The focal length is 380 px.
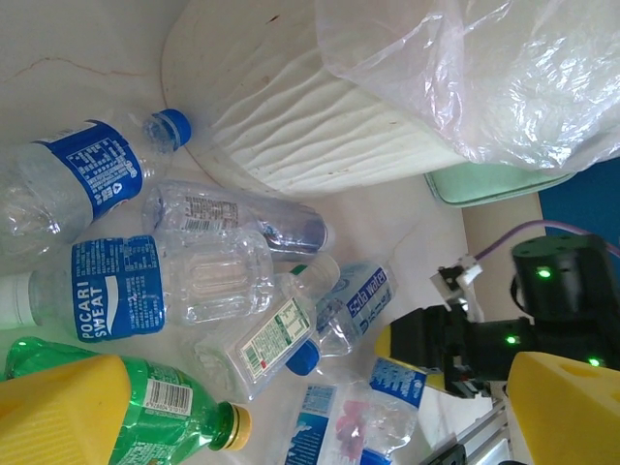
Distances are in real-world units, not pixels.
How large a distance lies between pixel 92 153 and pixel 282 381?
256 mm

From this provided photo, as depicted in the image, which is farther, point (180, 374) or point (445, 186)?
point (445, 186)

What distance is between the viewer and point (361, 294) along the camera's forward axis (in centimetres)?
38.4

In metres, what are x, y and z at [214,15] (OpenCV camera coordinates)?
(-0.066, -0.150, 0.261)

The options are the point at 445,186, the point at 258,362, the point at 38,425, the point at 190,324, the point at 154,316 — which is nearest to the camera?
the point at 38,425

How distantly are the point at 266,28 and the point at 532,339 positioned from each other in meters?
0.320

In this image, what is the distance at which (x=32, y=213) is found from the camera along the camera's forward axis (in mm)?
195

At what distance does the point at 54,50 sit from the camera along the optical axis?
0.892 feet

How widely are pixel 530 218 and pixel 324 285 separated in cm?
55.2

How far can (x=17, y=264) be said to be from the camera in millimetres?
231

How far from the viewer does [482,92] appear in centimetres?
17.1

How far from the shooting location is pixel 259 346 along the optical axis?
0.912ft

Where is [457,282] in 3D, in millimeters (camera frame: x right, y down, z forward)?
(157, 54, 406)

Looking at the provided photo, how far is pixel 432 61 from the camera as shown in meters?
0.163

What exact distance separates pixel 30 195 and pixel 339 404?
298mm

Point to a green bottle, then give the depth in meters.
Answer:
(160,408), 0.220 meters

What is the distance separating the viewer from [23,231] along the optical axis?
194 millimetres

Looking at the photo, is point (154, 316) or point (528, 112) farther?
point (154, 316)

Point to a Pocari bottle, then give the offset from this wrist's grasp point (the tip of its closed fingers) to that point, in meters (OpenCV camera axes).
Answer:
(146,285), offset (-0.097, -0.004, 0.127)
